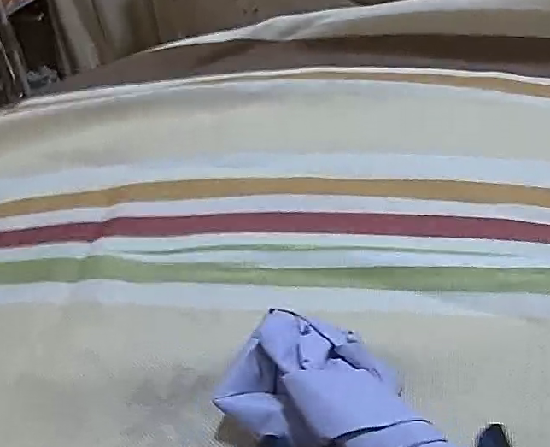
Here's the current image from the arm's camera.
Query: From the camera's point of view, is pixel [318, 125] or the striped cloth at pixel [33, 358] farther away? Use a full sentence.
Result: Comparing pixel [318, 125] and the striped cloth at pixel [33, 358], the more distant object is pixel [318, 125].
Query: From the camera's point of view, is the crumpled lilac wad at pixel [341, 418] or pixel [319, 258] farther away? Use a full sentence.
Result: Comparing the crumpled lilac wad at pixel [341, 418] and pixel [319, 258], the more distant object is pixel [319, 258].
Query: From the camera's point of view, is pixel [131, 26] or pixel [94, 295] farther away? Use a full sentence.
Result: Comparing pixel [131, 26] and pixel [94, 295], the more distant object is pixel [131, 26].
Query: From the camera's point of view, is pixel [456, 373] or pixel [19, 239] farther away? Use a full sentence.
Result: Comparing pixel [456, 373] and pixel [19, 239], the more distant object is pixel [19, 239].
